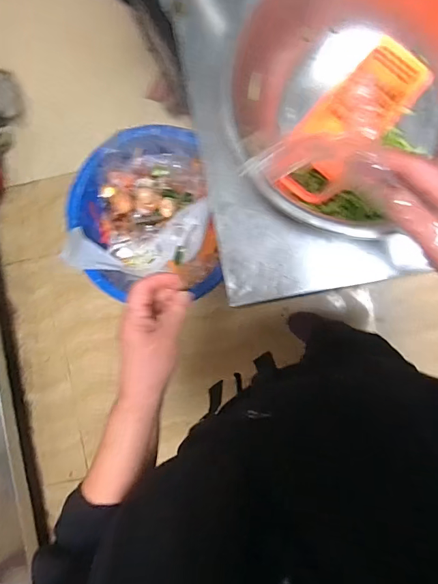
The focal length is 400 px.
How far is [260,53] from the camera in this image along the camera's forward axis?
1.668 feet

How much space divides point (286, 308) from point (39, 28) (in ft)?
4.28

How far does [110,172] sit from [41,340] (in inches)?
31.32

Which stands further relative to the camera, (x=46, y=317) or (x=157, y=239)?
(x=46, y=317)

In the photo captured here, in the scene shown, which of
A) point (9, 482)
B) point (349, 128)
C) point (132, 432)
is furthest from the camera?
point (9, 482)

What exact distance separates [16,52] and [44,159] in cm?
38.1

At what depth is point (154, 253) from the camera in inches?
41.54

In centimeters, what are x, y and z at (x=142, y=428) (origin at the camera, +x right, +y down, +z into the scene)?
(-7.0, 13.1, 40.1)

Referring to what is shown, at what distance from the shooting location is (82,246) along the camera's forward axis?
102.0 centimetres

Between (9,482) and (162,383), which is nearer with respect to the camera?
(162,383)

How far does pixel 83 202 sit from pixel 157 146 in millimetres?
232

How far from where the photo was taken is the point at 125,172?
3.459ft

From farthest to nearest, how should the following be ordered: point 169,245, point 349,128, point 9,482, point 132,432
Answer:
point 9,482 → point 169,245 → point 349,128 → point 132,432

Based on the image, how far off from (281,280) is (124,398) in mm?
276

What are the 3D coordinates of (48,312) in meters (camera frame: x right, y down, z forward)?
(-0.594, 0.074, 1.563)

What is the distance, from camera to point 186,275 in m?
1.05

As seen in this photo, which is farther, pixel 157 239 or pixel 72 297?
pixel 72 297

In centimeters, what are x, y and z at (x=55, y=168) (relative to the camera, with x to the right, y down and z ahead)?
(-56.8, -44.4, 156.3)

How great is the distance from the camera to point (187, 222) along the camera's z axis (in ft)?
3.26

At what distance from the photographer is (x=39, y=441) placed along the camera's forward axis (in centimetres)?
156.6

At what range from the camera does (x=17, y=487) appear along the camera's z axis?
4.664ft

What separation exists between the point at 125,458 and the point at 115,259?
75.3cm

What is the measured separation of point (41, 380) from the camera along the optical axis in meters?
1.58
